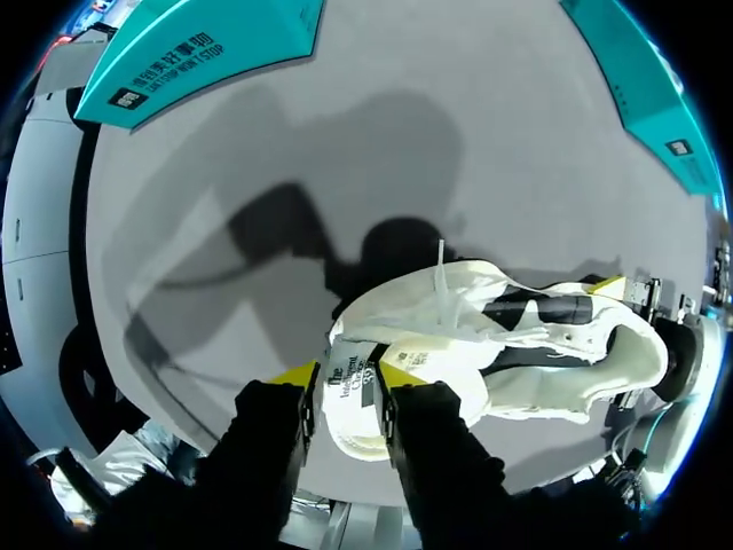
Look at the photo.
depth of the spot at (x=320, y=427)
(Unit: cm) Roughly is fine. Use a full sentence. The spot at (x=320, y=427) has a depth from the camera of 24 cm.
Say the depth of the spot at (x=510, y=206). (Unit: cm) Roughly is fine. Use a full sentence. Along the camera's viewing axis, the spot at (x=510, y=206) is 17 cm out.
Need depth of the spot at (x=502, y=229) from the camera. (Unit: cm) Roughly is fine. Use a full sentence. Along the camera's viewing axis, the spot at (x=502, y=229) is 18 cm out.
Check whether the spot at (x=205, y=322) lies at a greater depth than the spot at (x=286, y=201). Yes
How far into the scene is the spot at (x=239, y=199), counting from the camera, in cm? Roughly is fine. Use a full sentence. The spot at (x=239, y=199) lies at roughly 21 cm from the camera.
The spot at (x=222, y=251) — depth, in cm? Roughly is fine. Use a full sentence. The z-distance from the camera to the spot at (x=222, y=251) is 22 cm.
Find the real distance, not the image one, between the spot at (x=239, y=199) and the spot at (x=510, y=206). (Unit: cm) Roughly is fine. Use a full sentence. The estimated distance from the spot at (x=510, y=206) to the spot at (x=239, y=199) is 25 cm.
